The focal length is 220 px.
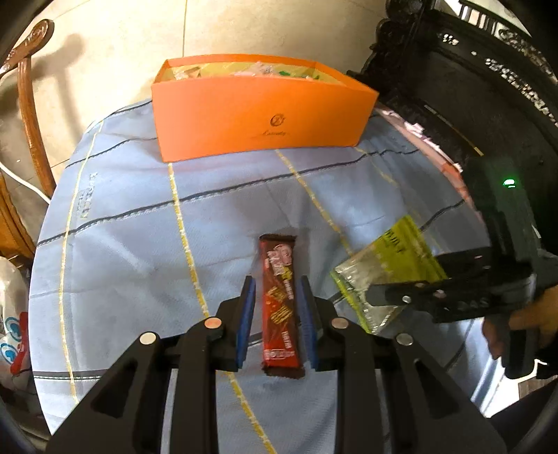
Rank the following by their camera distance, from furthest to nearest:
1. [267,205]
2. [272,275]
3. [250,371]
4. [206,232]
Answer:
1. [267,205]
2. [206,232]
3. [272,275]
4. [250,371]

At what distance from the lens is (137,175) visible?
237 millimetres

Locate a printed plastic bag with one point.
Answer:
(14, 332)

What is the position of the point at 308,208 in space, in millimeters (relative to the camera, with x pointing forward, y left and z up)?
(244, -37, 24)

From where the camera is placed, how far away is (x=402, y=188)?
31.0 centimetres

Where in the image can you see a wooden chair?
[31, 115]

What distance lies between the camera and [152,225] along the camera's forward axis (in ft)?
0.651

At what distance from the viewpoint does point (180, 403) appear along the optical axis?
3.9 centimetres

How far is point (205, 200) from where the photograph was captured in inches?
8.99

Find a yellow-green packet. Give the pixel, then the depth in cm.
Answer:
(394, 258), 17.1 cm

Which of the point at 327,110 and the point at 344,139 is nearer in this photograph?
the point at 327,110

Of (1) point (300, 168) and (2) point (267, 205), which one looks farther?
(1) point (300, 168)

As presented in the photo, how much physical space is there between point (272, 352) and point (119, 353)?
12.9cm

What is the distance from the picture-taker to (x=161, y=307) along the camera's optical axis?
0.505ft

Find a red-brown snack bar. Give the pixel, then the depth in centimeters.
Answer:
[281, 304], 16.3 centimeters

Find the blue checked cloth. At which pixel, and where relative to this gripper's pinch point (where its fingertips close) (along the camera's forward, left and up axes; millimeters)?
(140, 244), offset (52, 134, 20)

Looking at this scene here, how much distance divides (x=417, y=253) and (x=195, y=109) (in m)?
0.281

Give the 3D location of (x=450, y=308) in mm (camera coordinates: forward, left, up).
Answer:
(89, -103, -46)

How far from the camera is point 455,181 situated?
0.376 meters

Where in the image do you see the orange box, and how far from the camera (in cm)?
[258,119], 25.6 cm

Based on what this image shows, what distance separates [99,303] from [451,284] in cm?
27.5

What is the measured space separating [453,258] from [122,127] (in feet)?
1.781

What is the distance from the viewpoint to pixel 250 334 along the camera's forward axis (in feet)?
0.515
